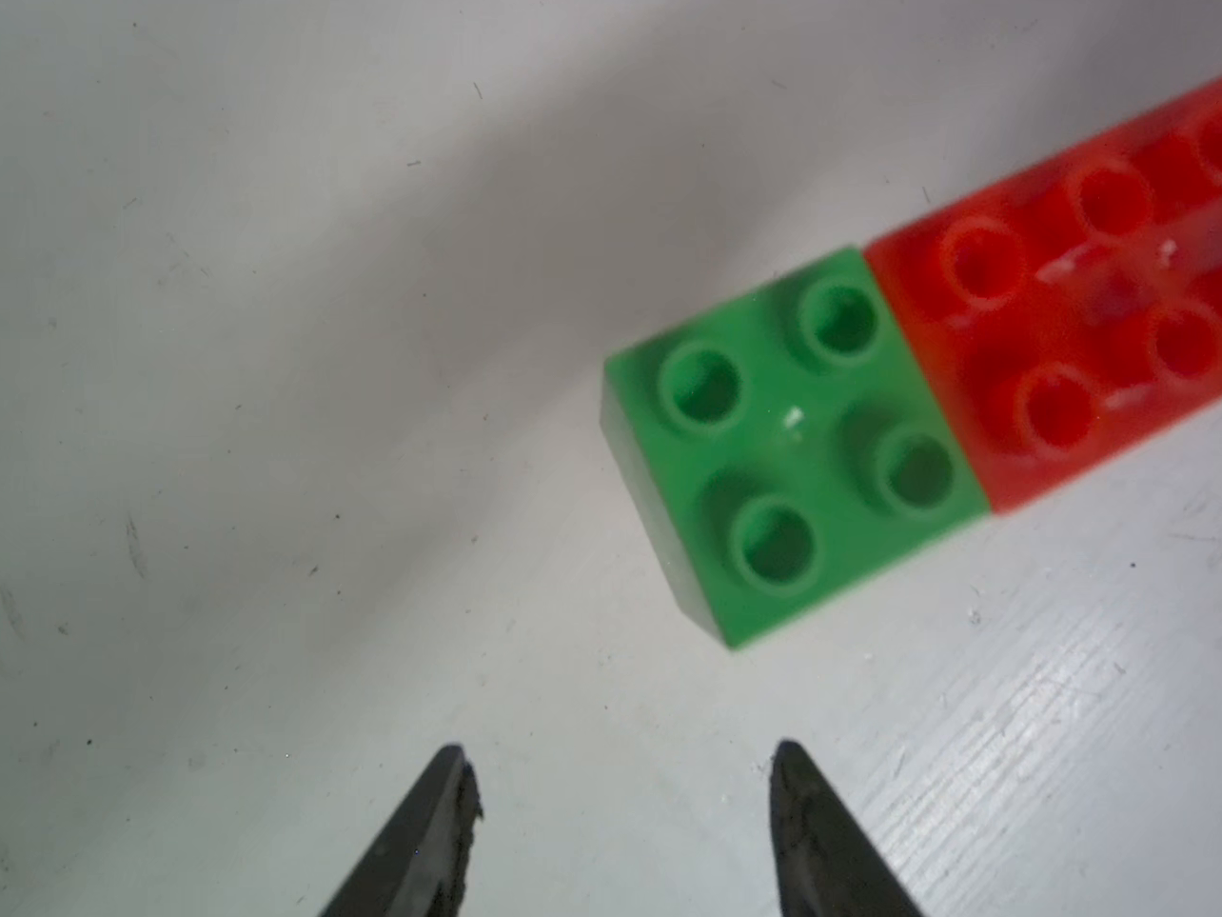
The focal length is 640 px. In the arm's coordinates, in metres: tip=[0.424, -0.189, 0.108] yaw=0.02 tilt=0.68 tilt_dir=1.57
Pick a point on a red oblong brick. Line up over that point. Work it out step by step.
Red oblong brick: at (1156, 266)
Where the gripper would land: (622, 667)
Error right in the image ≈ 0.060 m
Error up in the image ≈ 0.060 m
Image right, in the arm's axes = (cos(yaw), sin(yaw)) = (cos(0.02), sin(0.02)) = (1.000, 0.020)
Image up, in the arm's axes = (-sin(yaw), cos(yaw)) = (-0.020, 1.000)
Move = error right × image right + error up × image up = 0.060 × (1.000, 0.020) + 0.060 × (-0.020, 1.000) = (0.059, 0.061) m
Goal = tip + move = (0.424, -0.189) + (0.059, 0.061) = (0.483, -0.128) m
Distance to move = √(0.059² + 0.061²) = 0.085 m
Lined up before moving (within 0.02 m)? 0.085 ≥ 0.02, so no
